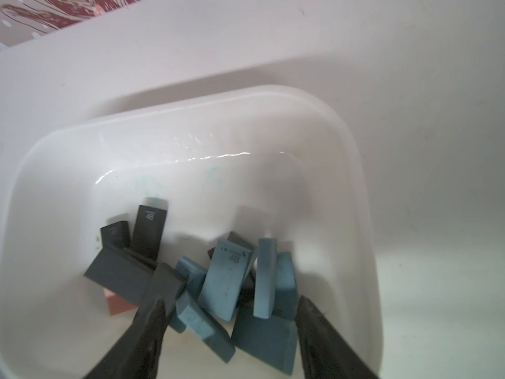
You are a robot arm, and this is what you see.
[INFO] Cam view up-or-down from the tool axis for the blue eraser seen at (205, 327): down
